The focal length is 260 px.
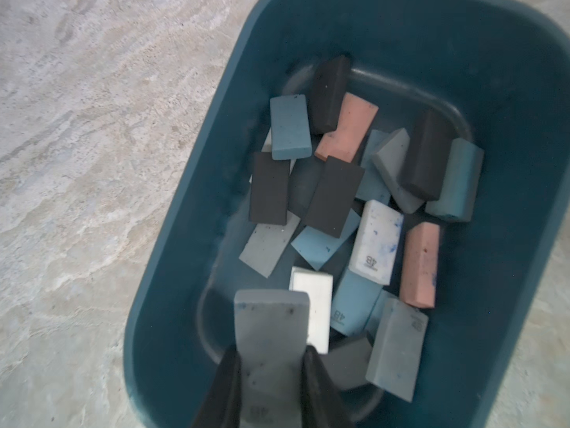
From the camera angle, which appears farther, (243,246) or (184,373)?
(243,246)

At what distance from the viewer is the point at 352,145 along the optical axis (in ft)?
0.583

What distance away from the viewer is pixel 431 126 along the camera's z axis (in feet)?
0.531

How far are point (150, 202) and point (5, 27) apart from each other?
21.2 centimetres

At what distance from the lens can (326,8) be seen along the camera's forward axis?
0.152 meters

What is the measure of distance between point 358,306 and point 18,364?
0.270 m

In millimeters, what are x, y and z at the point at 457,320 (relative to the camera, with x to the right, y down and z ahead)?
(90, 52, 142)

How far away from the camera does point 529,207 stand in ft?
0.419

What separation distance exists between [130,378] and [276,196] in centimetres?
11.9

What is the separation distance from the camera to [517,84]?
14.3 cm

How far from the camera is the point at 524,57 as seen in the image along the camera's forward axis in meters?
0.134

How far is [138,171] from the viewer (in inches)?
8.08

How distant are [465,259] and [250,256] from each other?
0.424 feet

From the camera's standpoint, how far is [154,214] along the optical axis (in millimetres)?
202

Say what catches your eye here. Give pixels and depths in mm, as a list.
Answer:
- grey rectangular eraser (271, 321): 84 mm
- dark teal plastic tub (524, 56): 134 mm

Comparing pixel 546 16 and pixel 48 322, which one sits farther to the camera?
pixel 48 322

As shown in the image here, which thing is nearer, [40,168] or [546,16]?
[546,16]

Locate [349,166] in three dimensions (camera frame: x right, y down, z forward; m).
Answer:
(0.040, -0.028, 0.169)
